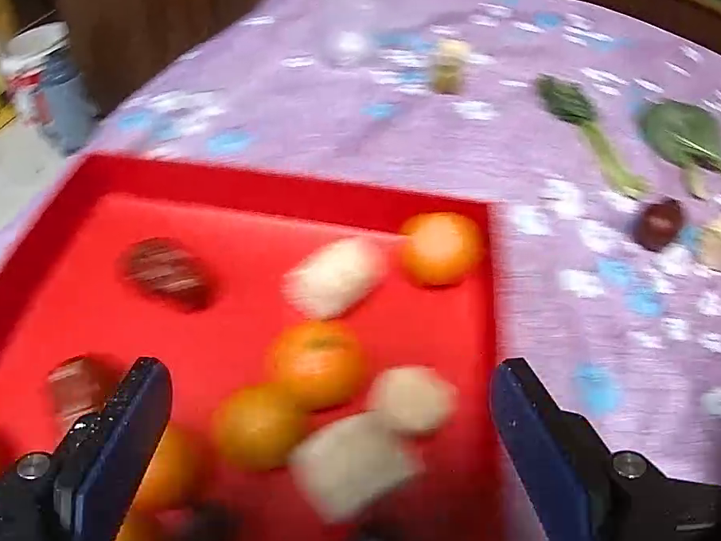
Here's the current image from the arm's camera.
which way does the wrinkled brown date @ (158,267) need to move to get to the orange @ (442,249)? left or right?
right
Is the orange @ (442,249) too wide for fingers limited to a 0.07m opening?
no
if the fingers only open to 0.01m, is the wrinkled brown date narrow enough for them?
no
